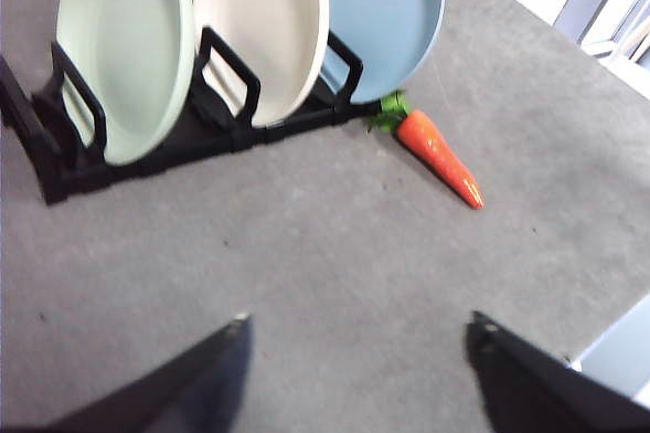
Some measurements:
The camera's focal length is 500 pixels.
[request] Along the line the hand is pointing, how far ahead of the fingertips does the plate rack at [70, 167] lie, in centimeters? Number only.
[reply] 31.4
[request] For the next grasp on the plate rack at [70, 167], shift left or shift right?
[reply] left
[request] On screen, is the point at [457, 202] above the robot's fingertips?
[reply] yes
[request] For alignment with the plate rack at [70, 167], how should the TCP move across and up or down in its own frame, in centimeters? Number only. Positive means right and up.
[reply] -24.8, -3.0
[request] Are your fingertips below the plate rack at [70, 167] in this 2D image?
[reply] yes
